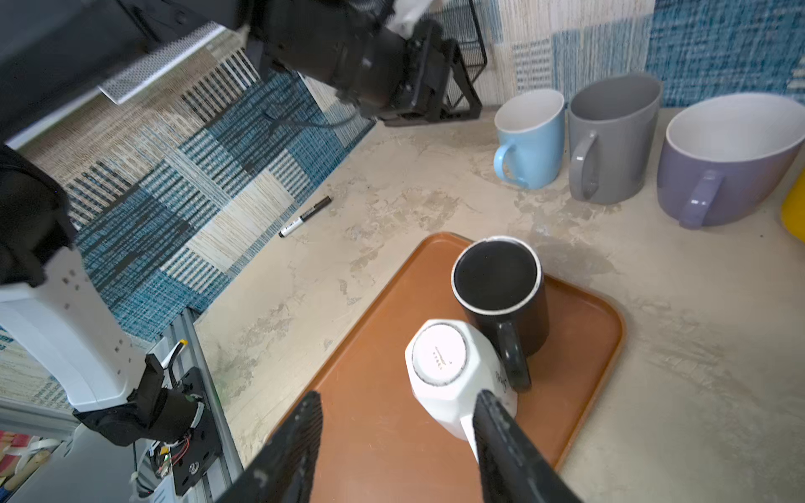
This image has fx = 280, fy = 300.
### Question for the scene: gripper goes 40 mm ahead in its facing direction — is the glossy white faceted mug seen at (453, 374) still beyond it? Write 1 for yes and 0 for no.
1

### Question for the scene: gripper goes 70 mm ahead in its facing direction — is the smooth brown tray seen at (374, 435) still beyond it? Write 1 for yes and 0 for no.
1

### which way in the cam pic up or down so the jaws face the smooth brown tray seen at (374, 435)
Down

### Sideways, where's the glossy white faceted mug seen at (453, 374) compared to the fingertips? Answer in millimeters.
43 mm to the right

### Do I correct left or right to get aligned with the smooth brown tray seen at (374, 435)?
Left

